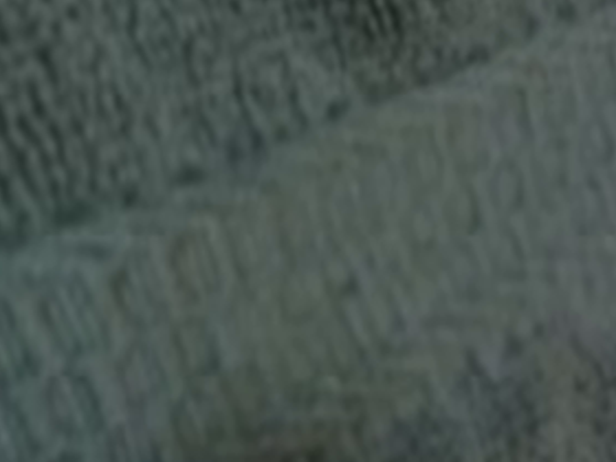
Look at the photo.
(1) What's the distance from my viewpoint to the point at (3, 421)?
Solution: The camera is 8.9 cm from the point at (3, 421).
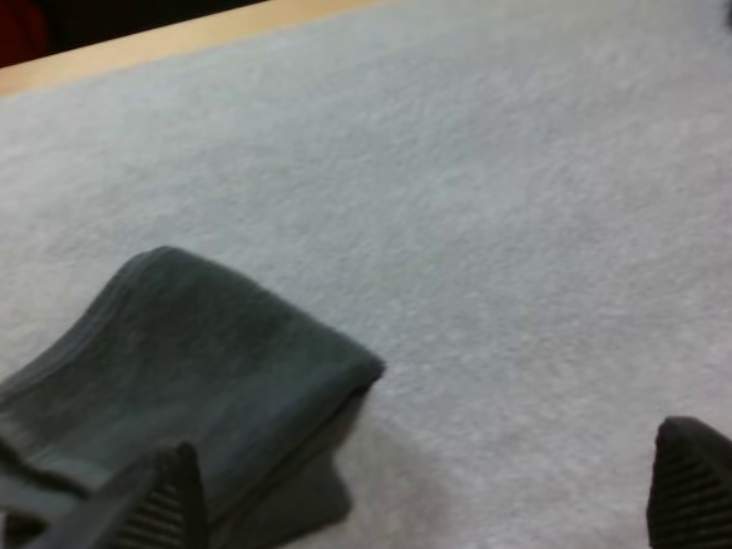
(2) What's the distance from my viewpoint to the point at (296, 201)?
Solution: The camera is 50.7 cm from the point at (296, 201).
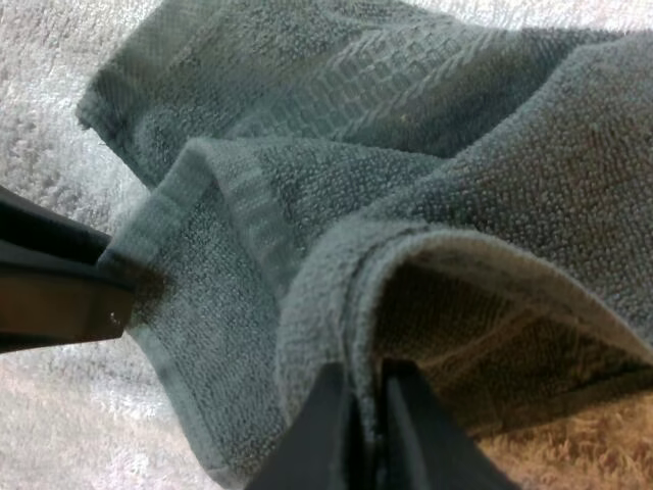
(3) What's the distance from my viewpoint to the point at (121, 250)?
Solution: The camera is 15.9 cm from the point at (121, 250).
